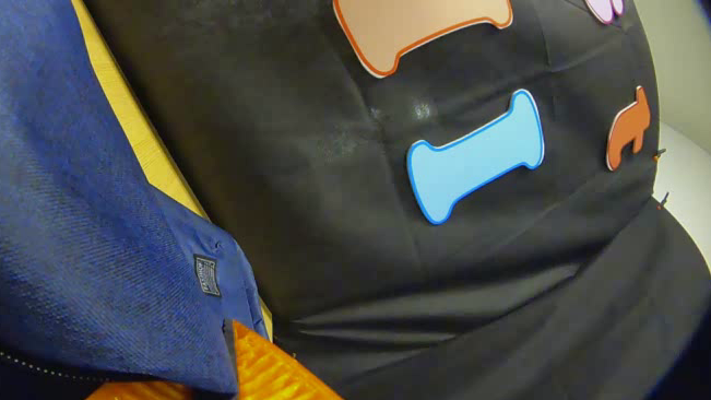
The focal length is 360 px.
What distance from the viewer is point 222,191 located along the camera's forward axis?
51.7cm

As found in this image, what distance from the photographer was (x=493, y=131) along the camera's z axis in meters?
0.581

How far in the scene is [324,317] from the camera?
2.247 ft

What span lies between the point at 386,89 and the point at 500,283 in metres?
0.563

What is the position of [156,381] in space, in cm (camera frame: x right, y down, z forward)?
(-5.2, 6.4, 8.0)

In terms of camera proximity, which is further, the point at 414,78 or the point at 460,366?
the point at 460,366

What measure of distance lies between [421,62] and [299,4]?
202 millimetres

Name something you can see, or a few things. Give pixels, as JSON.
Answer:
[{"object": "schoolbag", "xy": [34, 188]}]

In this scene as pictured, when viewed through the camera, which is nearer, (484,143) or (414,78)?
(414,78)

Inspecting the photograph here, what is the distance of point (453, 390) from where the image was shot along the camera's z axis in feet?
2.262

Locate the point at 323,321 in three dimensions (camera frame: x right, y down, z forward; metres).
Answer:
(-0.048, 0.283, 0.689)

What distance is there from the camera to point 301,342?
70.5 centimetres

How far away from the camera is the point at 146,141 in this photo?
42.7cm

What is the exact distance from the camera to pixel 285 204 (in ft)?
1.806

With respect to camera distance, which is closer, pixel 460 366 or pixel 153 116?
pixel 153 116

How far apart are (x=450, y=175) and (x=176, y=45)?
1.626 feet

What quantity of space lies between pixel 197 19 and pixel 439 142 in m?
0.430

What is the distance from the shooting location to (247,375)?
0.097 metres
